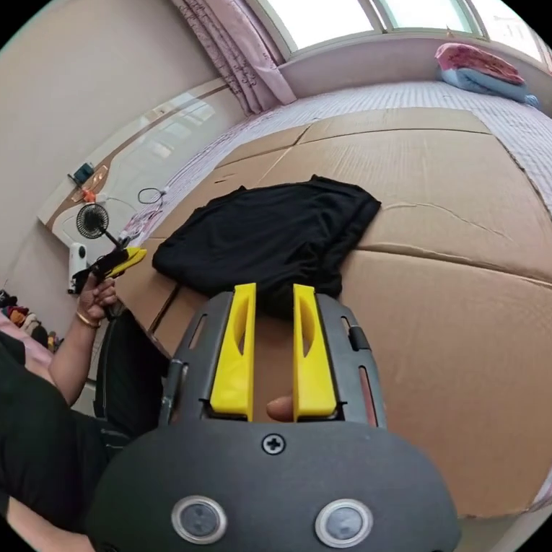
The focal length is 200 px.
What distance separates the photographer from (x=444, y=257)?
255 millimetres

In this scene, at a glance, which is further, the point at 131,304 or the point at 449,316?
the point at 131,304

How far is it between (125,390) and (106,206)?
156.5 centimetres

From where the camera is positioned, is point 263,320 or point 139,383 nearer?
point 263,320

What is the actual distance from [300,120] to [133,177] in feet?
4.926

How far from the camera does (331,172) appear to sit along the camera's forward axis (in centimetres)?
54.3

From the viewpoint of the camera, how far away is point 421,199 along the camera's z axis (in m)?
0.341

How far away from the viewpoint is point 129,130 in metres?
1.325

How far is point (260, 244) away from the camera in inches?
17.47

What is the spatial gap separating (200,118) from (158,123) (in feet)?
1.795

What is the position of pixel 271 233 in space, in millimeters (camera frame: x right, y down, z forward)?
(-10, -97, 455)

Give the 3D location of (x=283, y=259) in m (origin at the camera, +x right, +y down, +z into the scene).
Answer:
(0.015, -0.030, 0.366)

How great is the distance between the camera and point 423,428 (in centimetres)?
15.1

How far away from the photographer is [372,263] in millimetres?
312

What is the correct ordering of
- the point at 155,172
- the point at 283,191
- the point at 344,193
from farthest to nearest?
the point at 155,172 > the point at 283,191 > the point at 344,193

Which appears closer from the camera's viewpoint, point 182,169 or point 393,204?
point 393,204

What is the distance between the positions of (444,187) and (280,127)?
4.620 feet

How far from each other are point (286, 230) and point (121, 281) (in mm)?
914

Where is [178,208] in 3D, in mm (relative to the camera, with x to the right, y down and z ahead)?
(-553, -393, 1049)

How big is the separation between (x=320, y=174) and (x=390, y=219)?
30.1cm

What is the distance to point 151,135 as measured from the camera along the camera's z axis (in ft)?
4.923

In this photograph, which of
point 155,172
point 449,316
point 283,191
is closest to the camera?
point 449,316

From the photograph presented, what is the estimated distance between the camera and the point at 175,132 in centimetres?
168.6
